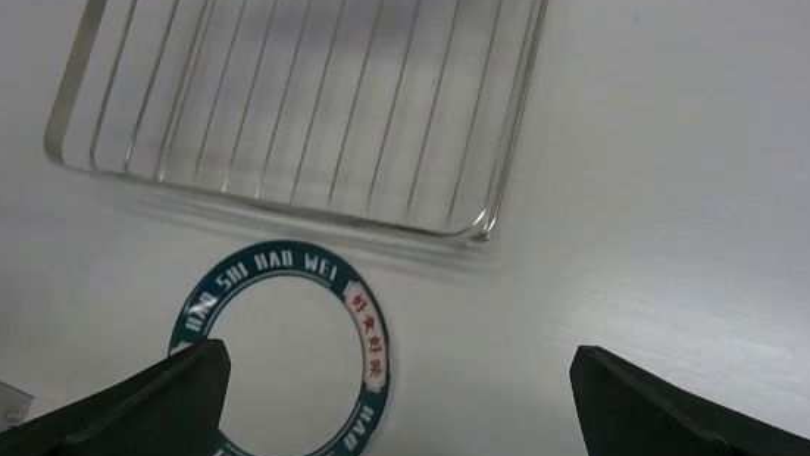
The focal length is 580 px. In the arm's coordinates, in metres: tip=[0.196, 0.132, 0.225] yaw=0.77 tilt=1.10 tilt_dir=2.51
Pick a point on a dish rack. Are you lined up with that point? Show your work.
Dish rack: pixel (266, 62)
Going straight down, the gripper lands at: (520, 380)
Offset right in the picture ≈ -0.189 m
Offset up in the picture ≈ 0.259 m
Picture right, in the arm's axes = (cos(yaw), sin(yaw)) = (cos(0.77), sin(0.77)) = (0.718, 0.696)
Picture up, in the arm's axes = (-sin(yaw), cos(yaw)) = (-0.696, 0.718)
Move = offset right × picture right + offset up × picture up = -0.189 × (0.718, 0.696) + 0.259 × (-0.696, 0.718) = (-0.316, 0.054) m
Target = tip + move = (0.196, 0.132) + (-0.316, 0.054) = (-0.120, 0.186) m
Distance to move = √((-0.316)² + 0.054²) = 0.321 m
Lined up (within 0.02 m)? 0.321 ≥ 0.02, so no
